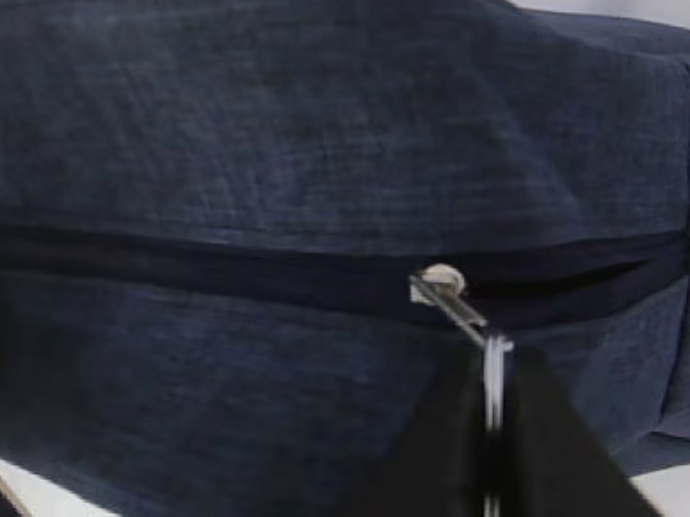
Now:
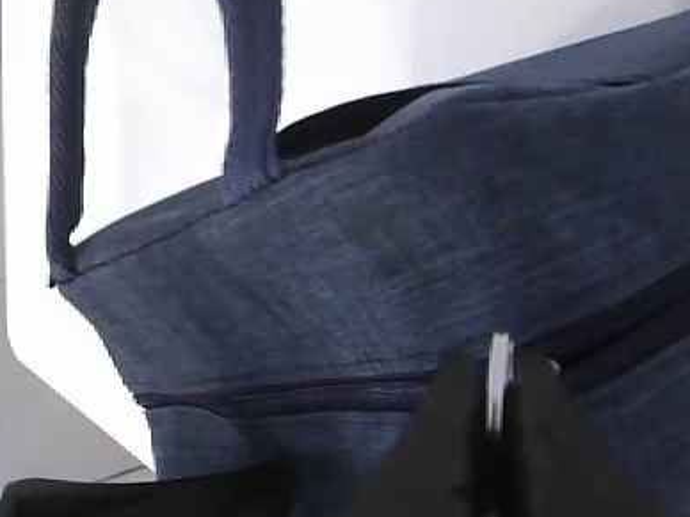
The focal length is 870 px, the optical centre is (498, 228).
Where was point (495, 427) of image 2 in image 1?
on the gripper
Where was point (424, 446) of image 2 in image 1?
on the gripper
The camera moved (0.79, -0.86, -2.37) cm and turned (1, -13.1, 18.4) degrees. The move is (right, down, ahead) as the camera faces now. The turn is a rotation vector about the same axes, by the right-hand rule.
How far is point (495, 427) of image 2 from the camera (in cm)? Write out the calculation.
Match in image 1: it moves with the camera, so can't triangulate
Depth ≈ 10.4 cm
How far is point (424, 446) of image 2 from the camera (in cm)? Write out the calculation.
Match in image 1: it moves with the camera, so can't triangulate
Depth ≈ 9.1 cm
